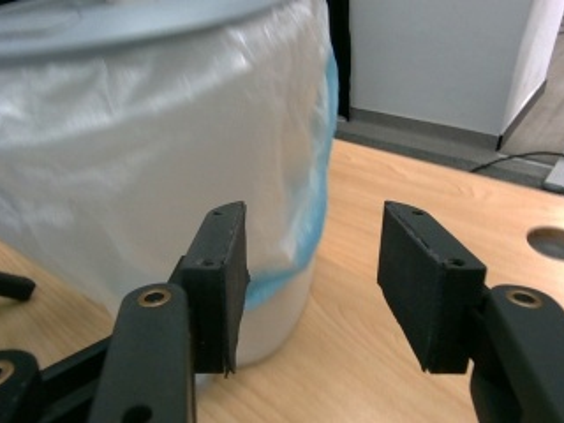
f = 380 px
Q: Is it the case that pixel (494, 87) is closer to the camera than pixel (307, 226)? (yes/no)
A: no
Q: Where along the depth axis is pixel (247, 201), counting from the camera (meters)? Round it.
A: 0.19 m
Q: Can you estimate how far pixel (208, 182) is from pixel (559, 124) (meters)? Round it.
A: 2.10 m
Q: Along the viewing direction, how far away is pixel (159, 300) (meters)? Round it.
A: 0.07 m
Q: What's the distance from my viewpoint to pixel (452, 351) (meters)? Round it.
A: 0.08 m
Q: Compare the depth of pixel (208, 182) and pixel (559, 124); which is closer to the camera?
A: pixel (208, 182)
Q: How far would I have to move to get from pixel (494, 87) to pixel (159, 300) in a straight line (meters)? Round it.
A: 1.79 m
